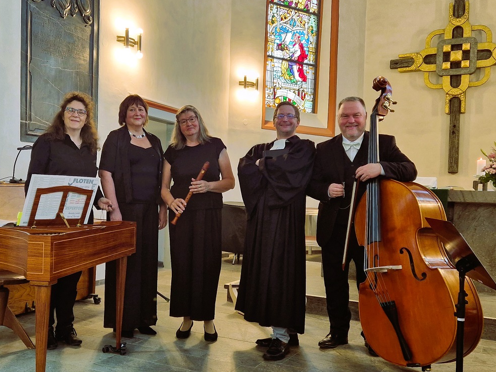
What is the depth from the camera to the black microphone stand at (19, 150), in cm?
411.3
